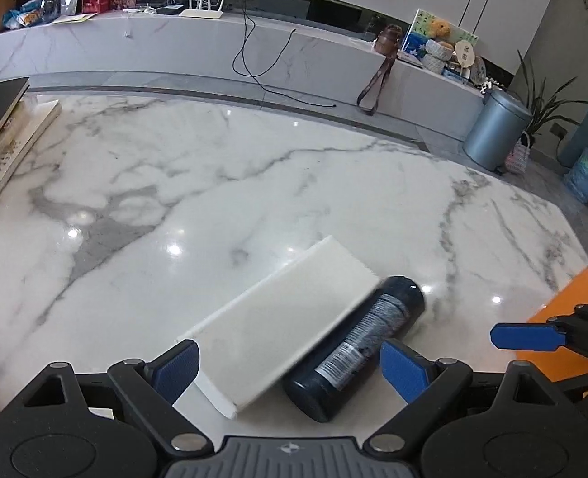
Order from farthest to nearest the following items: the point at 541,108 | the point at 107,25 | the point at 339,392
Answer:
1. the point at 541,108
2. the point at 107,25
3. the point at 339,392

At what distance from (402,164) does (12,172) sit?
0.505 meters

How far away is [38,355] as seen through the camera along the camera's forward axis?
0.580 feet

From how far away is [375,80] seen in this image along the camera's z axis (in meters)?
1.483

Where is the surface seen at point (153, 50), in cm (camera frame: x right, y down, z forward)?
(-66.7, -92.5, 134.7)

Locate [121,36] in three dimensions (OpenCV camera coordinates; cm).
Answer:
(-82.5, -100.6, 127.4)

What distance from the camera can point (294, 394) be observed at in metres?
0.192

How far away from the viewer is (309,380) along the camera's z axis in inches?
7.39

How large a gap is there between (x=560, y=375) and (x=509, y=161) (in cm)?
176.9

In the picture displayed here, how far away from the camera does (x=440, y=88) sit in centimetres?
148.4

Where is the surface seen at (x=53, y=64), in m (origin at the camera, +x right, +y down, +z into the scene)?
(-1.287, -0.979, 1.303)

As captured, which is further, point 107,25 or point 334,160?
point 107,25

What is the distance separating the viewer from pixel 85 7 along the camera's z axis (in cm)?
124.3

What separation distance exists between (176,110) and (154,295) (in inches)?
11.68

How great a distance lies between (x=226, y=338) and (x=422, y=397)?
0.144m

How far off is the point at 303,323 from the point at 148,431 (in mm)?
160

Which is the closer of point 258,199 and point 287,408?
point 287,408

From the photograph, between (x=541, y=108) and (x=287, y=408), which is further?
(x=541, y=108)

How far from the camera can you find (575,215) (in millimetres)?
1617

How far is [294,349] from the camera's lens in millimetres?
202

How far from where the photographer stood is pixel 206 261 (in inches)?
10.53

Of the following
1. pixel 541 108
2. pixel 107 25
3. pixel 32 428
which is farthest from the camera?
pixel 541 108

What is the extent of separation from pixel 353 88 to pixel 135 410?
168.5cm
